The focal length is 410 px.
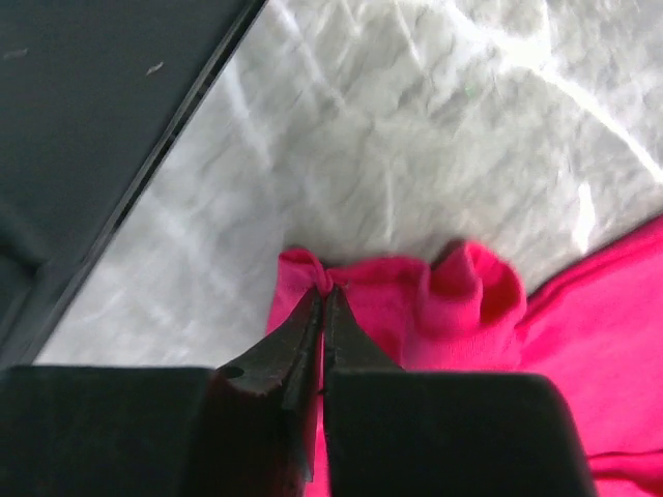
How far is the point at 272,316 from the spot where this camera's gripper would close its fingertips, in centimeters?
2.9

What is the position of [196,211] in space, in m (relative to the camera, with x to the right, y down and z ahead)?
(-0.049, -0.012, 0.138)

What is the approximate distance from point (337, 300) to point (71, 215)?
96 mm

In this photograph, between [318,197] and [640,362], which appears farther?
[640,362]

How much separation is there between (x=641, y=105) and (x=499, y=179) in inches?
1.62

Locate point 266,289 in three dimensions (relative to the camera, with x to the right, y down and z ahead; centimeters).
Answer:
(-2.8, 1.7, 15.8)

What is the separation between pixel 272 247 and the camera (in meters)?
0.146

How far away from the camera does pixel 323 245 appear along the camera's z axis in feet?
0.475

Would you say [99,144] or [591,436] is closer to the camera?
[99,144]

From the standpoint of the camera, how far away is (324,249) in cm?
14.6

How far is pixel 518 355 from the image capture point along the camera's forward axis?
161mm

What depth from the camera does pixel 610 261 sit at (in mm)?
142

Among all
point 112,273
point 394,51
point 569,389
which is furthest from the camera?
point 569,389

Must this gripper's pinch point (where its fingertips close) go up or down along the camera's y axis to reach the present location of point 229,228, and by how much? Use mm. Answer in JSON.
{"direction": "up", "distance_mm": 25}

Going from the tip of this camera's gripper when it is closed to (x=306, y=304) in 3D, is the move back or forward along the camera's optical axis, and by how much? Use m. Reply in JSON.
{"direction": "back", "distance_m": 0.025}

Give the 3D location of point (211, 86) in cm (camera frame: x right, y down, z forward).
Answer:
(-3.5, -4.4, 11.2)

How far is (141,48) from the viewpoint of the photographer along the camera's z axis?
0.106m

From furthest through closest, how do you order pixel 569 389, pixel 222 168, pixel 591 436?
pixel 591 436, pixel 569 389, pixel 222 168

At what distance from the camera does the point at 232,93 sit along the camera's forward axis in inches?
4.46

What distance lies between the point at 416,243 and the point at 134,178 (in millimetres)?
96

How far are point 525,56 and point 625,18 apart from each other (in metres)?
0.023

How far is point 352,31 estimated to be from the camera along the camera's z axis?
0.338ft

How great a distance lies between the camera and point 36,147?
0.405ft

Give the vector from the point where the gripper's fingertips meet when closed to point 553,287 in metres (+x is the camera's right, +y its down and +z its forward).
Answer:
(0.085, -0.003, 0.001)

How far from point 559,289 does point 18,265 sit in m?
0.201

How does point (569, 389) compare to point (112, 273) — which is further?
point (569, 389)

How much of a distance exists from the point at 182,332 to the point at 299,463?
118 mm
